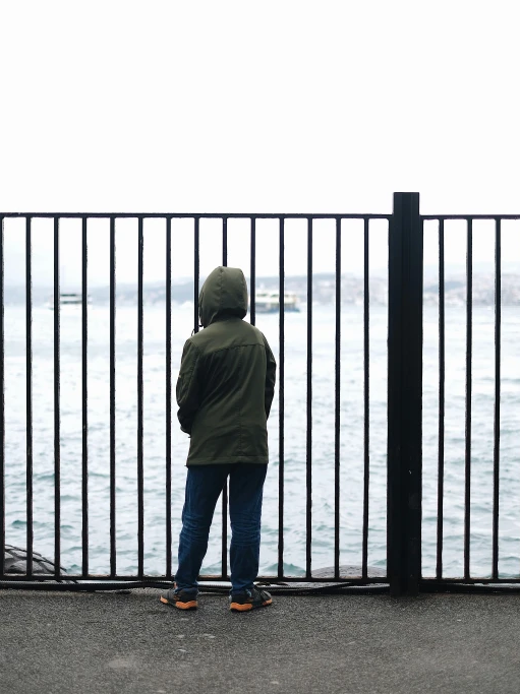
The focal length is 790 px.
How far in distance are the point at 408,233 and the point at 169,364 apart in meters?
1.48

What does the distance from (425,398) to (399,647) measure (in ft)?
116

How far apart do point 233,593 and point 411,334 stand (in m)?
1.61

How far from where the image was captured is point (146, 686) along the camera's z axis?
309cm

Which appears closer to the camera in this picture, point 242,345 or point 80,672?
point 80,672

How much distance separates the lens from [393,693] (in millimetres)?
3045

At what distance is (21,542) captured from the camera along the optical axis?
48.9 ft

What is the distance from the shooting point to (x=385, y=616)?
3886mm

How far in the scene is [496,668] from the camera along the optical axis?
328 centimetres

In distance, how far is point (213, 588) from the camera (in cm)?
422

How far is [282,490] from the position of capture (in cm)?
415

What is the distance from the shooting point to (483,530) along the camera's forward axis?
18.9 m

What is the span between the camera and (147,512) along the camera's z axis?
58.7 ft

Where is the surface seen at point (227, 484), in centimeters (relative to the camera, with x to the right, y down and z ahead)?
(-17, 72, 413)

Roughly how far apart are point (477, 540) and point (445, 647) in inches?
602

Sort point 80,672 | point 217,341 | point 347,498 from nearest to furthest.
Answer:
point 80,672 < point 217,341 < point 347,498

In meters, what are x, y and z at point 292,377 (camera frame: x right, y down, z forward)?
(1.77, 1.66, 42.97)

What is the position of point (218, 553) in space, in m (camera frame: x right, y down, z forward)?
(-0.81, 3.98, 15.27)

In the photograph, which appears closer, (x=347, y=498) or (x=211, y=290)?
(x=211, y=290)

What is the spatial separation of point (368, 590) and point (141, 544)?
1233 millimetres

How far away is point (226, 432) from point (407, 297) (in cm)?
120

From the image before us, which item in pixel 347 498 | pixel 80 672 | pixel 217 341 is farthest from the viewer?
pixel 347 498

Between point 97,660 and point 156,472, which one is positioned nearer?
point 97,660
